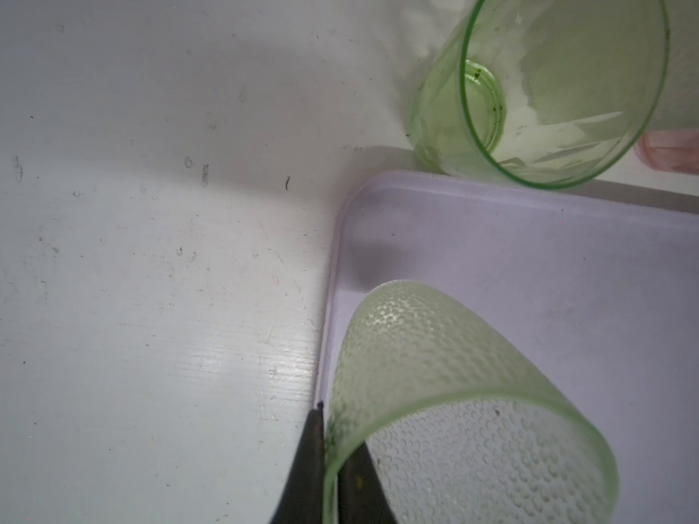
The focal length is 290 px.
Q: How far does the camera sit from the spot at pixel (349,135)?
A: I'd estimate 167 millimeters.
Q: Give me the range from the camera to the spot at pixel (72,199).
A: Somewhere near 152 millimeters.
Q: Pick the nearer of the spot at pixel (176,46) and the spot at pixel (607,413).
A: Pretty sure it's the spot at pixel (176,46).
